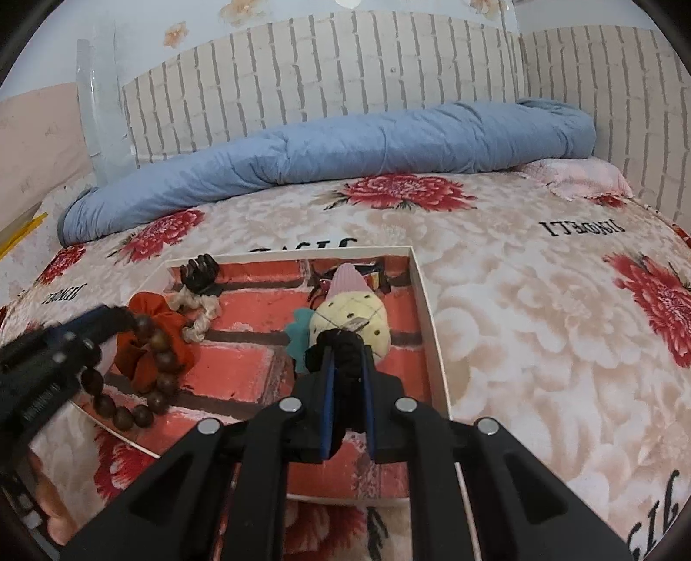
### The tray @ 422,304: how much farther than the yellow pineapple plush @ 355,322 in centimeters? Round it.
5 centimetres

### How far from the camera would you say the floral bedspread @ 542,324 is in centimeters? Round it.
20 centimetres

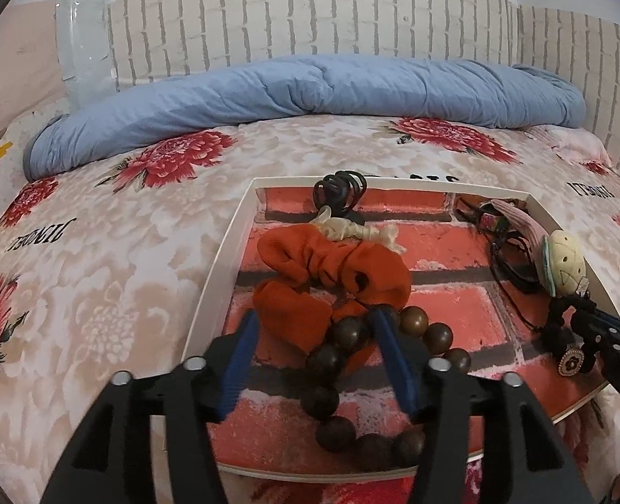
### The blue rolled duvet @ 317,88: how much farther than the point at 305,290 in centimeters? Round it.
35 centimetres

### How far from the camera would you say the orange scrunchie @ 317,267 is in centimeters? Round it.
15 centimetres

